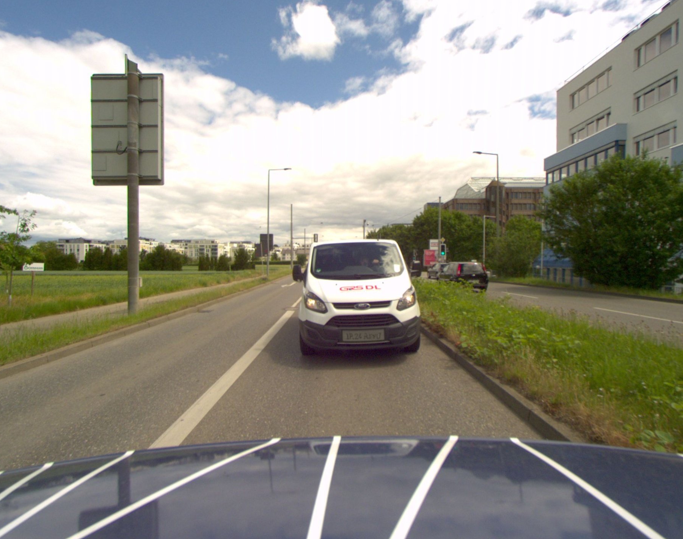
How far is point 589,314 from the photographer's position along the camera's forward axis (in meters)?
10.2

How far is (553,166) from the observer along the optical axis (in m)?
38.3

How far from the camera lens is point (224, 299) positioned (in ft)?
48.7

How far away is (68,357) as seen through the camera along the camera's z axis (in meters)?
5.99

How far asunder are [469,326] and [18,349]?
8039 millimetres

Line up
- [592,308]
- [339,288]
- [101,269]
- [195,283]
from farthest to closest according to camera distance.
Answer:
1. [101,269]
2. [195,283]
3. [592,308]
4. [339,288]

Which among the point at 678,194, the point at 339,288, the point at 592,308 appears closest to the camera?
the point at 339,288

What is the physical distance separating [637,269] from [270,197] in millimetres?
26182

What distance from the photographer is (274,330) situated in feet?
28.0

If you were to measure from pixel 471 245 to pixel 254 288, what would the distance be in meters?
53.8

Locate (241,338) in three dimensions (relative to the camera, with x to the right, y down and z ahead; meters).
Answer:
(-2.30, 1.56, 7.89)

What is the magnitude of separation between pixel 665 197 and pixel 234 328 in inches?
649

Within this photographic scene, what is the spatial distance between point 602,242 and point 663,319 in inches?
257

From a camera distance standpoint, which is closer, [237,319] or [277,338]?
[277,338]

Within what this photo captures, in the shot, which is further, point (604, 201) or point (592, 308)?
point (604, 201)

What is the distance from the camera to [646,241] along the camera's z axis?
16.1 metres

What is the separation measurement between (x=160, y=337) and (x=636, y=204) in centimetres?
2128

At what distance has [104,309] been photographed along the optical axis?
682 inches

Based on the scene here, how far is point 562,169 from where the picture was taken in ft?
121

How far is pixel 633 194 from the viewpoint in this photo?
14.6m

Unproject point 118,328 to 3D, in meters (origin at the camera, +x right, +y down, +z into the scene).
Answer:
(-5.19, 1.38, 7.98)

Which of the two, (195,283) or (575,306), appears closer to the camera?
(575,306)

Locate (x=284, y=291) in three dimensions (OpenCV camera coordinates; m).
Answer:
(-3.21, 1.23, 19.31)
